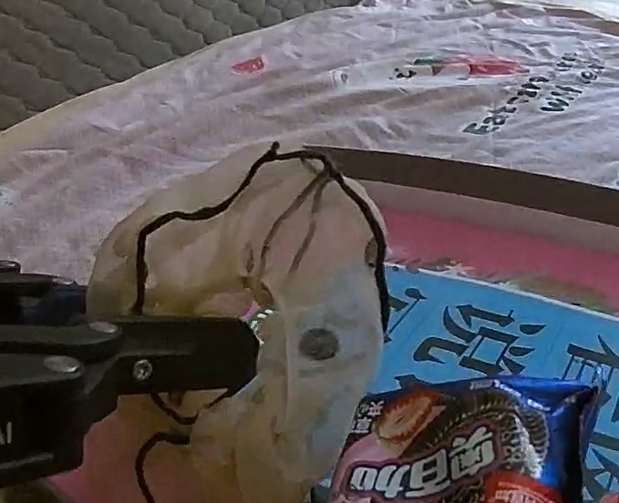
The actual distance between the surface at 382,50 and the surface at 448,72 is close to 11 cm.
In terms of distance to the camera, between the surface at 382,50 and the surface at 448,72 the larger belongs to the surface at 382,50.
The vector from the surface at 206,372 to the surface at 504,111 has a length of 35 cm.
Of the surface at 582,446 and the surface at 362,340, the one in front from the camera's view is the surface at 582,446.
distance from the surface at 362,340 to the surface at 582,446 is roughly 6 cm
